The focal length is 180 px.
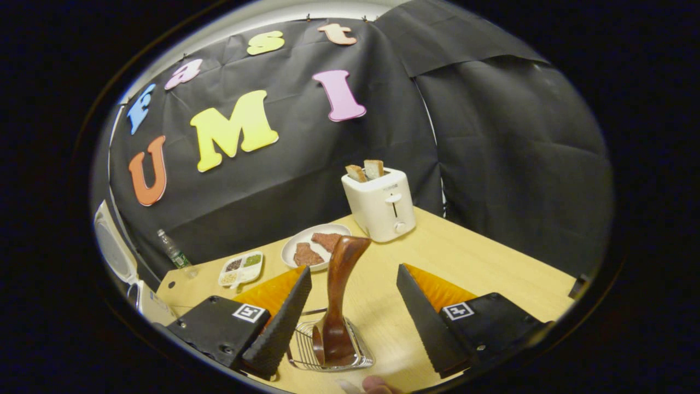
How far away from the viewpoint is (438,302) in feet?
0.249

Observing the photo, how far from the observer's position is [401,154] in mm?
737

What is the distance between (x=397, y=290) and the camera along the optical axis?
0.255 m

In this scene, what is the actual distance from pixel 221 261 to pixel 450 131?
3.734 ft

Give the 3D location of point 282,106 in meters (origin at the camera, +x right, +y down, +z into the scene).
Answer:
(-0.272, -0.417, 0.560)

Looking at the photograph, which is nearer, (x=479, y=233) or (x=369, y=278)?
(x=369, y=278)

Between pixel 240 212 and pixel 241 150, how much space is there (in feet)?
0.861

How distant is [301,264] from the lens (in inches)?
14.77

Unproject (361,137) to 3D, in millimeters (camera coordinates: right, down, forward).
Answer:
(40, -286, 670)

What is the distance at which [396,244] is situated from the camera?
38.8 centimetres

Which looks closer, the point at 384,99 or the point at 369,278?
the point at 369,278

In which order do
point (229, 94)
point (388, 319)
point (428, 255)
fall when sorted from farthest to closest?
point (229, 94) > point (428, 255) > point (388, 319)

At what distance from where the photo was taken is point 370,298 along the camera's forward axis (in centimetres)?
25.3

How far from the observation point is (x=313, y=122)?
603mm

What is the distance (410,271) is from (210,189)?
0.710 meters

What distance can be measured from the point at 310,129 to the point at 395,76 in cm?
55.6

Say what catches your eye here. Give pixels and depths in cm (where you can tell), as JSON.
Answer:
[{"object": "grain tray", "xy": [240, 268], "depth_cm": 40.0}, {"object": "wire chopstick holder", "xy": [361, 358]}, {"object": "bottle", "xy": [172, 251]}, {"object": "tabletop", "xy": [492, 262], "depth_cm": 22.7}, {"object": "raised cooker lid", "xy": [109, 249]}, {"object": "wooden spoon", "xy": [336, 306], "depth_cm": 12.4}]

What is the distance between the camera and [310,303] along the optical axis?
264 millimetres
